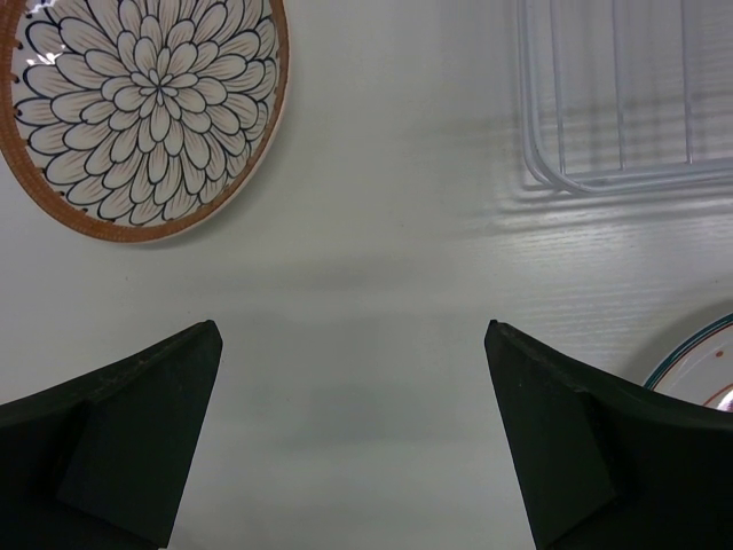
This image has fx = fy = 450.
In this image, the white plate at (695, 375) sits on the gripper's right.
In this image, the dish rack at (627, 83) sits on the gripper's right.
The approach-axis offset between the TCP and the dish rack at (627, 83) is 15.3 cm.
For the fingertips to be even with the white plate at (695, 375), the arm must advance 3.0 cm.
